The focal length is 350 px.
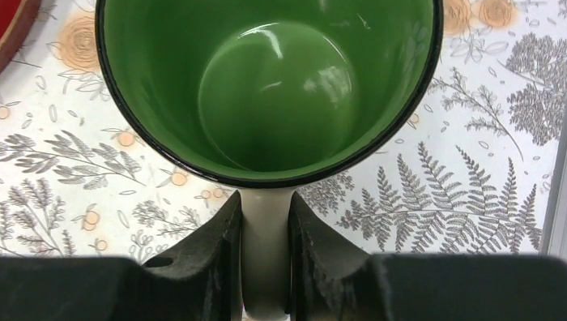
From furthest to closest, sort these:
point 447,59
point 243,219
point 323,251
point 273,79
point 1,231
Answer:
point 447,59
point 1,231
point 273,79
point 243,219
point 323,251

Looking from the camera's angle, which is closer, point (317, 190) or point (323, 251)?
point (323, 251)

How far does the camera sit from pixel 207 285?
6.9 cm

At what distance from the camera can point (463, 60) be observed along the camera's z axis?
280mm

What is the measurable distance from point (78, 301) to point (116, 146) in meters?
0.24

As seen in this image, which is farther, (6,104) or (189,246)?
(6,104)

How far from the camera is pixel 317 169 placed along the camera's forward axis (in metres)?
0.10

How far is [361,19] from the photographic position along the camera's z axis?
0.446ft

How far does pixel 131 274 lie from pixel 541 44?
353 millimetres

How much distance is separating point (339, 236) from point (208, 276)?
0.04 metres

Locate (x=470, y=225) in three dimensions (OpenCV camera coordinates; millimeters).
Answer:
(140, 49, 269)

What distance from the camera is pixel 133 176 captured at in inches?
9.62

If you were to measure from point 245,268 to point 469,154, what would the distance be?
22.1 centimetres

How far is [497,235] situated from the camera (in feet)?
0.89

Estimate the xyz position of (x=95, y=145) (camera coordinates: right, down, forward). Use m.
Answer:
(-0.134, -0.011, 0.243)

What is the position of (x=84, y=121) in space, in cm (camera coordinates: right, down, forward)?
(-14.3, -2.8, 24.3)

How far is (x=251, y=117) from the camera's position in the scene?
0.535ft

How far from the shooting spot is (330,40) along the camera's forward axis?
15.7cm

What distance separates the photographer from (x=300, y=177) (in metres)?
0.10

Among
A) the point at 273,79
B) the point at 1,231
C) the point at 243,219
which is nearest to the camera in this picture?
the point at 243,219

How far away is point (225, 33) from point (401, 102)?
0.295 ft

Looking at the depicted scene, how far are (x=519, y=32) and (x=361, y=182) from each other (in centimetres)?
18.1

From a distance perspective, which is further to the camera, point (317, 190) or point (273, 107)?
point (317, 190)
